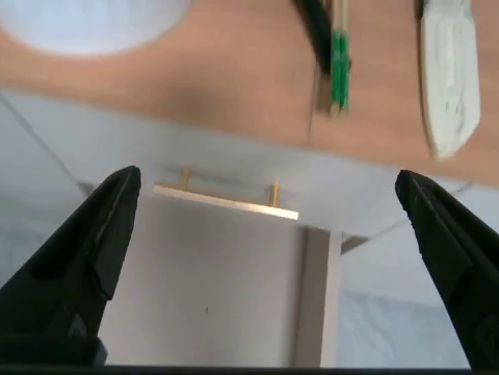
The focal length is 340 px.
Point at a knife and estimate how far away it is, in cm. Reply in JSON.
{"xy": [448, 72], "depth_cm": 27.9}
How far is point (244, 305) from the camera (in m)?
0.581
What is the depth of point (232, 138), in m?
0.299
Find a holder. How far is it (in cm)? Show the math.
Pixel: (85, 24)
Endpoints: (3, 27), (168, 27)
Size in the image = 168 − 3 = 165 px
Real size ≈ 11.5 cm
Distance = focal length × real size ÷ size in the image = 340 × 11.5 ÷ 165 = 23.7 cm
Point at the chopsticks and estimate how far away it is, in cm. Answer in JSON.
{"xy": [338, 63], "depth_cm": 25.8}
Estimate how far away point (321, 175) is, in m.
0.346
